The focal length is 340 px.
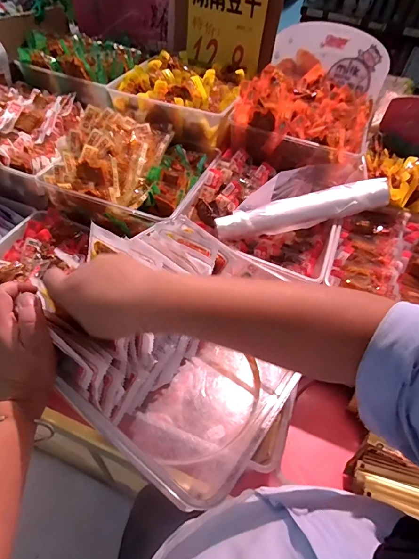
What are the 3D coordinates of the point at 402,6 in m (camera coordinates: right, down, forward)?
(1.195, -1.684, 2.128)

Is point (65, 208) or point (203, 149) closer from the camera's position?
point (65, 208)

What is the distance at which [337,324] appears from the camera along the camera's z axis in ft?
0.784

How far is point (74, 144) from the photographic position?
70.8 cm

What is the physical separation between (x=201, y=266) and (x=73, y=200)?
0.368 m

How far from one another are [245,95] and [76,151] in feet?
1.289

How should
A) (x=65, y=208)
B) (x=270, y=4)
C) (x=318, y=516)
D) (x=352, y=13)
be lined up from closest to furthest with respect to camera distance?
1. (x=318, y=516)
2. (x=65, y=208)
3. (x=270, y=4)
4. (x=352, y=13)

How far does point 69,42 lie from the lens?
910 mm

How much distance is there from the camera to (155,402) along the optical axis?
0.487 meters

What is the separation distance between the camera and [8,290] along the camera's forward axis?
1.043ft

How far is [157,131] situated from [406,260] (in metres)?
0.612

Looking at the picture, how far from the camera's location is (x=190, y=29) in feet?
3.092

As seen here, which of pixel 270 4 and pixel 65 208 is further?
pixel 270 4

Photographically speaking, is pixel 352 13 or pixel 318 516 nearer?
pixel 318 516

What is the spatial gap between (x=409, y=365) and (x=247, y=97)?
0.724 metres

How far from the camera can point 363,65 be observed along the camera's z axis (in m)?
0.873

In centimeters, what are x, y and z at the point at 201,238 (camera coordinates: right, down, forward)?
(-1.2, -6.1, 51.8)

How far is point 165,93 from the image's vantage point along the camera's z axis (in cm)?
81.5

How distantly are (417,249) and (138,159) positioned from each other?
24.02 inches

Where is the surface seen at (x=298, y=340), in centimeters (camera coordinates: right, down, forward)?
(6.4, 4.3, 24.6)

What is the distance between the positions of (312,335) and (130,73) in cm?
84.3

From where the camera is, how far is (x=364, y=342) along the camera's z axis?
0.773 ft

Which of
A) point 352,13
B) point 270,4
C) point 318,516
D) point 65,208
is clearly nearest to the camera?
point 318,516
